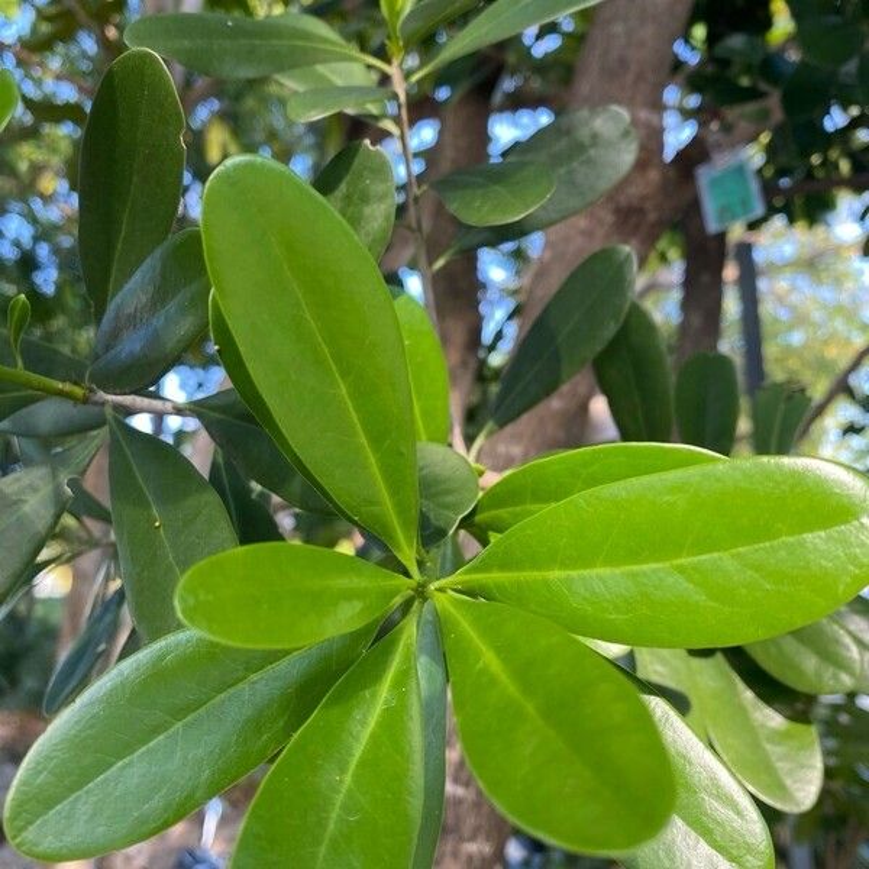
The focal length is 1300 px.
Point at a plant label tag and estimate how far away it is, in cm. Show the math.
Pixel: (729, 193)
Endpoints: (724, 231), (733, 152)
Size in the image = √((733 − 724)² + (231 − 152)²) = 80 px
Real size ≈ 9.0 cm
Depth = focal length × real size ÷ size in the image = 1300 × 9.0 ÷ 80 = 146.2 cm
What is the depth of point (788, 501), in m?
0.78
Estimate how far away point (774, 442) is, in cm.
121.9
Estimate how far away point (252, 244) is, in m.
0.79
